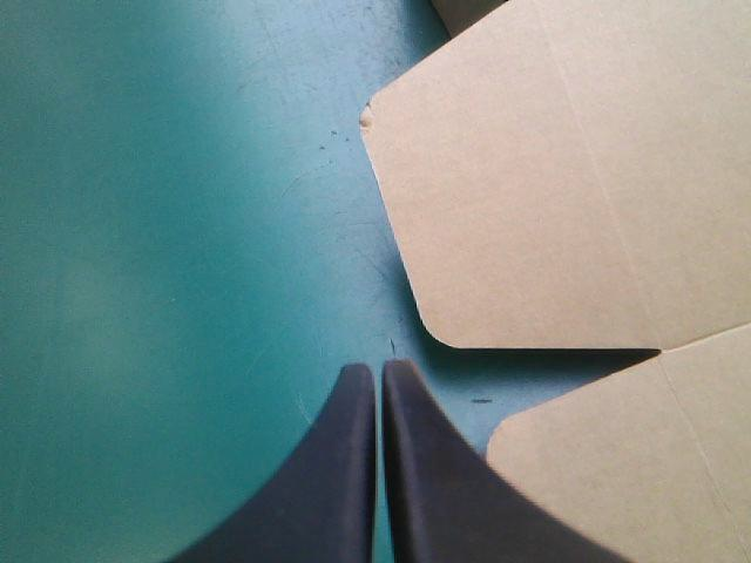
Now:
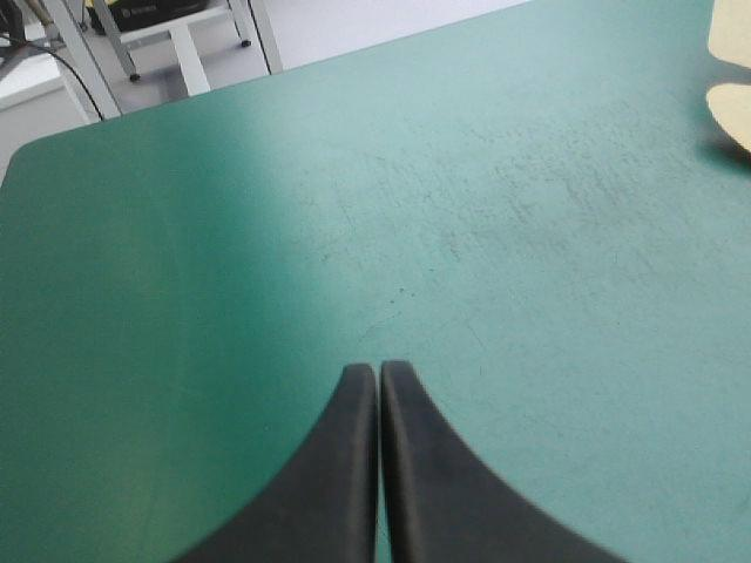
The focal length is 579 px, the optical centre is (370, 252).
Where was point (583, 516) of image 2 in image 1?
[522, 395]
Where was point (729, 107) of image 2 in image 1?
out of view
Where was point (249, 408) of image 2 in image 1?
[151, 276]
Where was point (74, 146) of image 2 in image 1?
out of view
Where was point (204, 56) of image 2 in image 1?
out of view
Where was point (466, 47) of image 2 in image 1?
out of view
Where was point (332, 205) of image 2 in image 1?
[248, 17]
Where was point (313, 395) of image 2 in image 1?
[228, 262]
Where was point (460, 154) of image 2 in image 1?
out of view
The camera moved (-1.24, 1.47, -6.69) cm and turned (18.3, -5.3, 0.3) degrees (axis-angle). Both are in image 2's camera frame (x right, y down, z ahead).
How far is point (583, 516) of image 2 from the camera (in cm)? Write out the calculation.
Match in image 1: (522, 395)
Lens distortion: small
With the camera's turn undone = (522, 395) rotated by (-18.3, 5.3, -0.3) degrees = (611, 624)
Shift in y = 624 - 516 = 108 px
Pixels from centre = 624 - 252 = 372 px
Depth = (focal length · move down - pixels from centre · move ahead) / shift = (579 · 1.47 - 372 · (-6.69)) / 108 = (851.13 - (-2488.68)) / 108 = 3339.81 / 108 = 30.9 cm
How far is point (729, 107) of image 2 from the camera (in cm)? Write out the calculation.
Match in image 1: out of view, so can't triangulate
Depth by eye ≈ 49.0 cm
